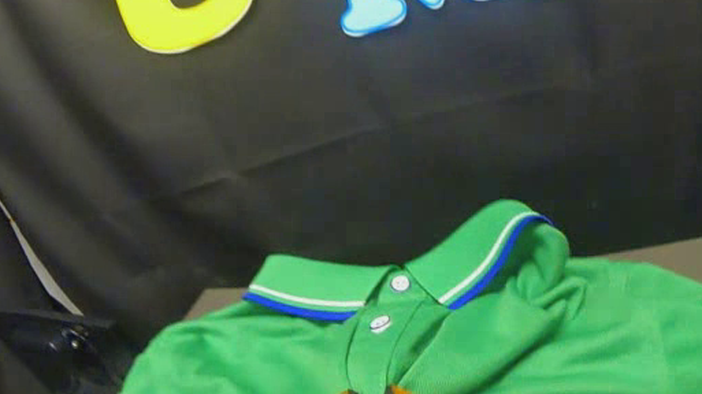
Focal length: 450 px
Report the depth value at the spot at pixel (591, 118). about 68.1 centimeters
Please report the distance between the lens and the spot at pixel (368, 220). about 84.0 centimeters
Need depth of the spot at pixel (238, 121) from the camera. about 79.2 centimeters
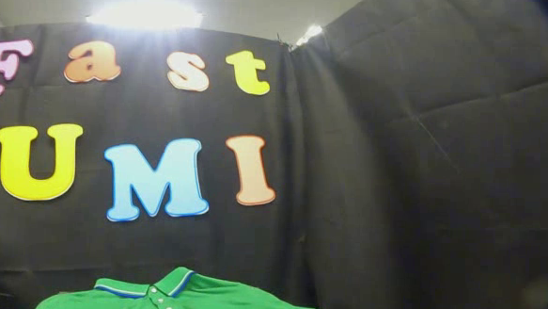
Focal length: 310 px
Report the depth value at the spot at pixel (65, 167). about 89.3 centimeters
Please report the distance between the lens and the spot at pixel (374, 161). about 106.2 centimeters
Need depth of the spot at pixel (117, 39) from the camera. about 116.2 centimeters
